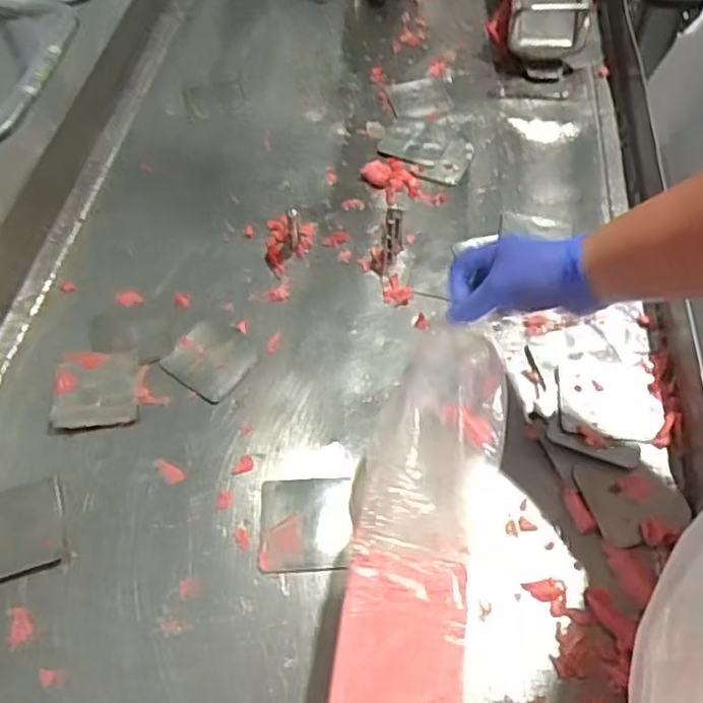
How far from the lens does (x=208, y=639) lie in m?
0.552

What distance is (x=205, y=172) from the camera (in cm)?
86.5

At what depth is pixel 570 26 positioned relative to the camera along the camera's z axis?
0.919m

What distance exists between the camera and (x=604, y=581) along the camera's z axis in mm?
562

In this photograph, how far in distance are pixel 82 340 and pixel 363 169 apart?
39.2 cm

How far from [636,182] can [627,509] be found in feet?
1.383

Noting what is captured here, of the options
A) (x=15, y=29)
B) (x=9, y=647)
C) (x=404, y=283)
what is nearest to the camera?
(x=9, y=647)

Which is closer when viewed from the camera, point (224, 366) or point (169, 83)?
point (224, 366)

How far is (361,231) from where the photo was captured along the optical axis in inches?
31.67

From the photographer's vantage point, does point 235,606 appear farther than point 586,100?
No

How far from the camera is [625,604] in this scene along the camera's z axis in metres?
0.547

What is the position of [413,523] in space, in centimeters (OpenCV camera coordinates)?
(4.8, 13.2, 51.3)

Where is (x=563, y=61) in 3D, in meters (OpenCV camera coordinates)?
(0.302, -0.414, 0.957)

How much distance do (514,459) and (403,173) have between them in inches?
15.90

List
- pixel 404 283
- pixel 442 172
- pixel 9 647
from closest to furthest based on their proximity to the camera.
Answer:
pixel 9 647 < pixel 404 283 < pixel 442 172

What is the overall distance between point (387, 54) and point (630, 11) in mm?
395

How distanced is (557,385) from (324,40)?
65.5cm

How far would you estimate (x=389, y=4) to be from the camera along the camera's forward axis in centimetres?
106.9

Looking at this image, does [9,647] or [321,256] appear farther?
[321,256]

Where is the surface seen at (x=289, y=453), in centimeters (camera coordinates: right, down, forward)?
(-5.9, 9.7, 63.9)

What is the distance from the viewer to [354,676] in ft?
1.491

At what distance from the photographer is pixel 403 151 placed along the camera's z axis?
2.860ft

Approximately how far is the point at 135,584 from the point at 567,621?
1.188 feet
